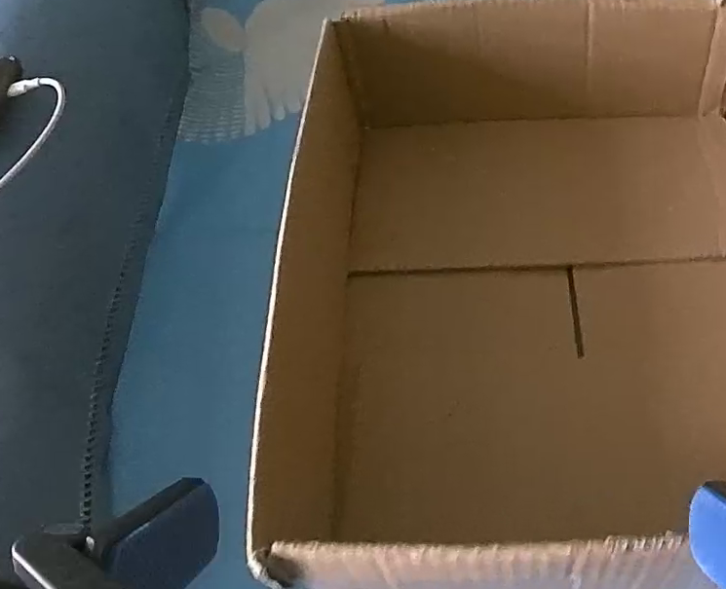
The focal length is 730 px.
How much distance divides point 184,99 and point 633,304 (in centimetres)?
43.4

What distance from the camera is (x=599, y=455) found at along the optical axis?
35.8 centimetres

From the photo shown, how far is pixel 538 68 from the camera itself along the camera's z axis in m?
0.463

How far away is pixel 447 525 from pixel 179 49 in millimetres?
481

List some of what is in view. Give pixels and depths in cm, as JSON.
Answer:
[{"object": "cardboard box", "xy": [574, 343], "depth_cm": 39.7}]

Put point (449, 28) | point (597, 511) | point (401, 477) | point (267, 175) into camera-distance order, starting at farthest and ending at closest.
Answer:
1. point (267, 175)
2. point (449, 28)
3. point (401, 477)
4. point (597, 511)

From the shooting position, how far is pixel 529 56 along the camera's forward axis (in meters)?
0.457

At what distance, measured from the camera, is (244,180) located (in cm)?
56.3

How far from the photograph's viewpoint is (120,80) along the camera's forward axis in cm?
52.5

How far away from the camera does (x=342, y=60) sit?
0.466 m

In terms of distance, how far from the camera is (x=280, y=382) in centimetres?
31.3

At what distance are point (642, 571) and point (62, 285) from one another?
1.187ft

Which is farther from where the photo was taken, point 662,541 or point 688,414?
point 688,414

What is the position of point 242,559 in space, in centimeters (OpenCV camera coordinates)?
(-7.1, 14.8, 38.7)

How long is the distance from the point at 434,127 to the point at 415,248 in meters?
0.110

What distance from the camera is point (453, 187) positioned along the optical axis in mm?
476

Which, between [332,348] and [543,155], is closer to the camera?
[332,348]

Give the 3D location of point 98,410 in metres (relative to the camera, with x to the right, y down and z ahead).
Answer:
(-0.172, 0.073, 0.444)
